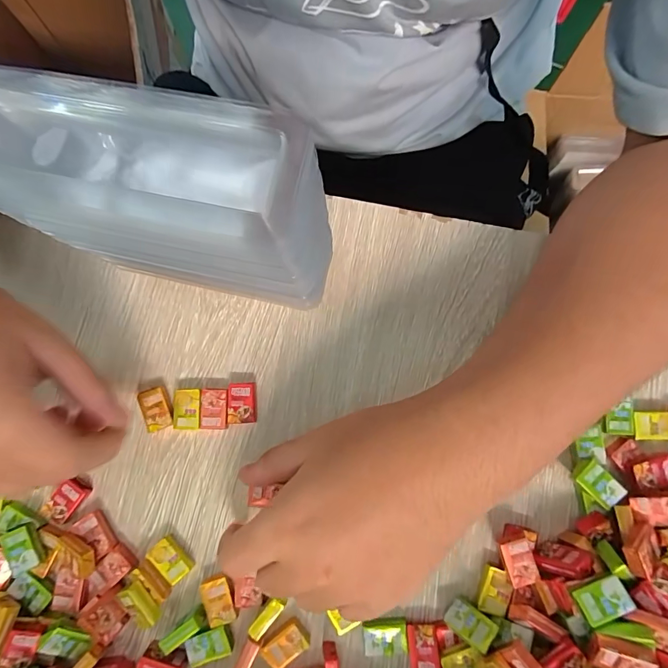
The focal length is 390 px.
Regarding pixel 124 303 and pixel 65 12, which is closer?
pixel 124 303

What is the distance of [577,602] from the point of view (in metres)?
0.201

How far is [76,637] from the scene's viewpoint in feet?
0.716

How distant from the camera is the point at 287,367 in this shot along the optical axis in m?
0.257

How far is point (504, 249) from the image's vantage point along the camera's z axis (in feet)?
0.882

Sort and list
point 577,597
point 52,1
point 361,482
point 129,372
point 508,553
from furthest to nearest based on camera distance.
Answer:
point 52,1 → point 129,372 → point 508,553 → point 577,597 → point 361,482

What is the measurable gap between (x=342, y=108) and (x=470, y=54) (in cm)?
12.4

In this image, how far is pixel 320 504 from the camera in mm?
174

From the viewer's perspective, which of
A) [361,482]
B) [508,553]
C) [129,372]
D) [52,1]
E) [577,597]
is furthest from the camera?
[52,1]

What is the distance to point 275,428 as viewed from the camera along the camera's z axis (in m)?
0.250

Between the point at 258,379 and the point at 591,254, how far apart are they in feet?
0.663

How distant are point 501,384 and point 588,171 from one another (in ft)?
2.539

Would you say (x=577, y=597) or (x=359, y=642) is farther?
(x=359, y=642)

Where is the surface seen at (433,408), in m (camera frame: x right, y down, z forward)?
(0.044, 0.035, 0.176)

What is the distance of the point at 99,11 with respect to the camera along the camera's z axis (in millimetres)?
635

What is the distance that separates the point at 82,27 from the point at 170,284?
62.9cm

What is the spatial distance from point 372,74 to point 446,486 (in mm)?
321

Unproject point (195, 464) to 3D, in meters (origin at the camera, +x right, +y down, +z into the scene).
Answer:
(-0.090, 0.085, 0.248)

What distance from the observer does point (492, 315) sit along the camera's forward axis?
0.263 m

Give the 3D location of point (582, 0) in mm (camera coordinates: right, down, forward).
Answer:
(324, -433, 539)

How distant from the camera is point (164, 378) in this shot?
0.256 metres

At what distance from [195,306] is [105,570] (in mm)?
171

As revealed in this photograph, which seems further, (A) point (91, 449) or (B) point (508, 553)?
(B) point (508, 553)
